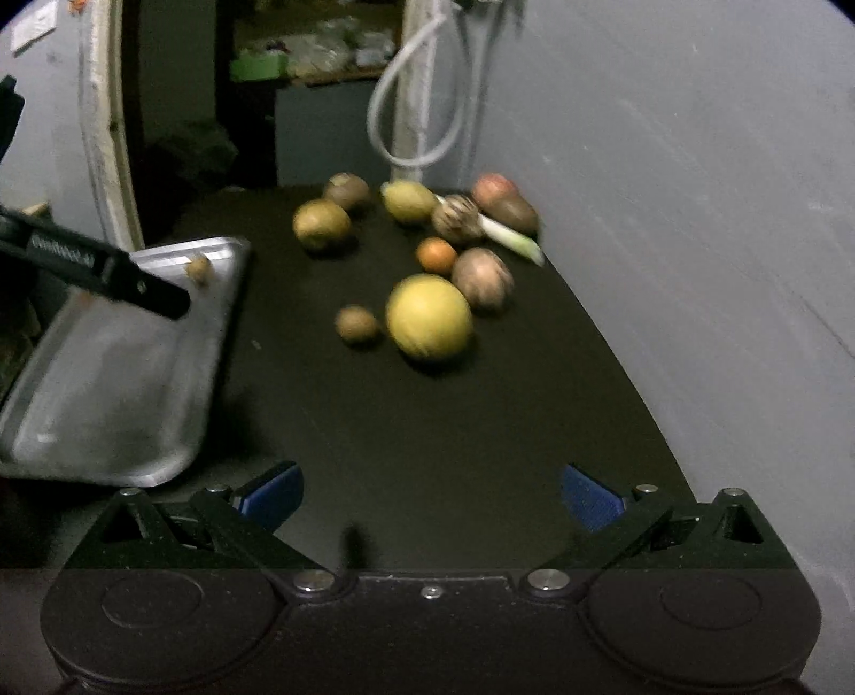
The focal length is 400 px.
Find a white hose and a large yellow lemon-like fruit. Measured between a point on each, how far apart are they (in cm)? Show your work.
White hose: pixel (381, 92), depth ≈ 56.5 cm
Large yellow lemon-like fruit: pixel (428, 317), depth ≈ 25.2 cm
Difference across the image ≈ 44.8 cm
Depth difference = 56.5 - 25.2 = 31.3 cm
Total distance = √(difference across the image² + depth difference²) = √(44.8² + 31.3²) = 54.7 cm
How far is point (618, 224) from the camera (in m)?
0.306
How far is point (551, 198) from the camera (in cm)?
42.4
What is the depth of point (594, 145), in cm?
32.3
